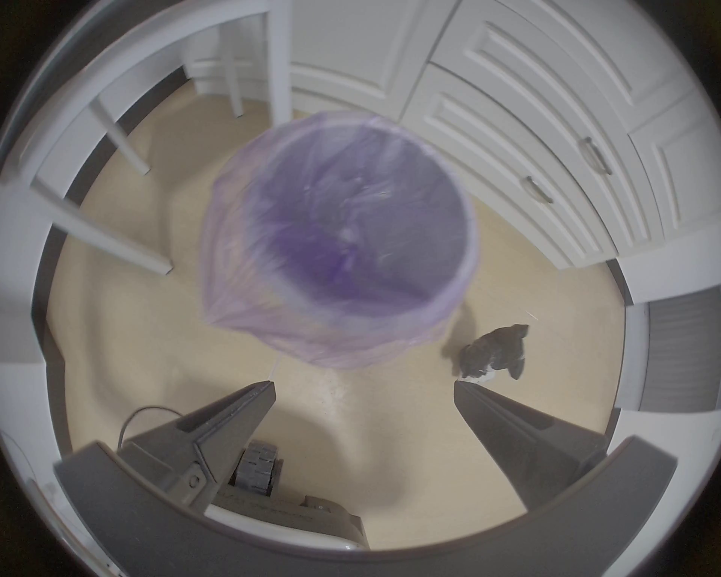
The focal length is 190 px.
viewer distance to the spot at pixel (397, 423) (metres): 0.37
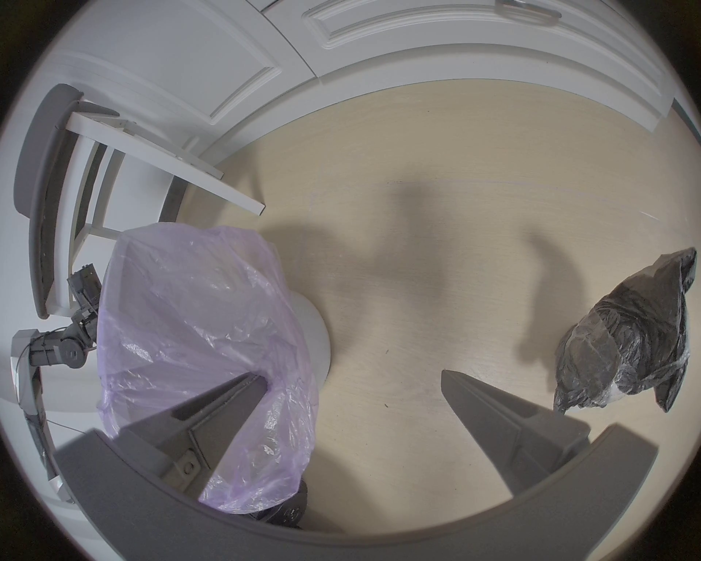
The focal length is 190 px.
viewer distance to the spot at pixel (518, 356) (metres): 0.16
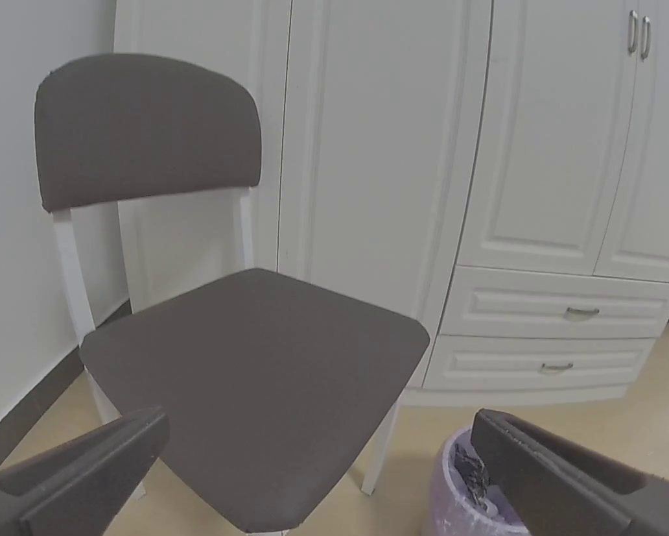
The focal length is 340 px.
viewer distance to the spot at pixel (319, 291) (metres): 0.58
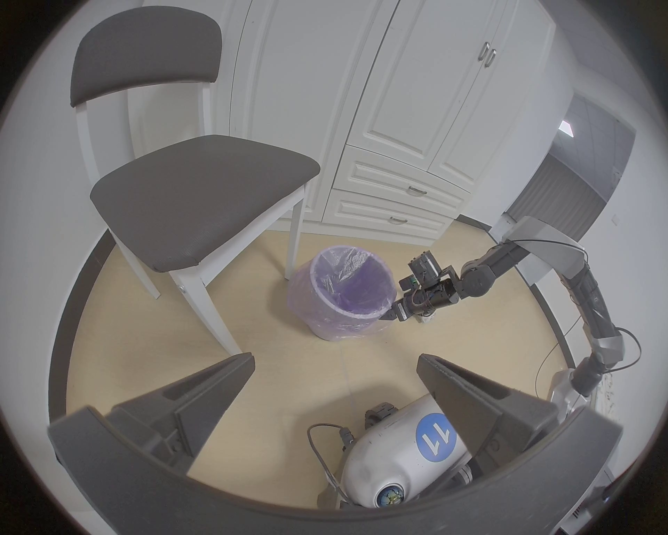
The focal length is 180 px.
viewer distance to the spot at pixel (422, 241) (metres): 1.08
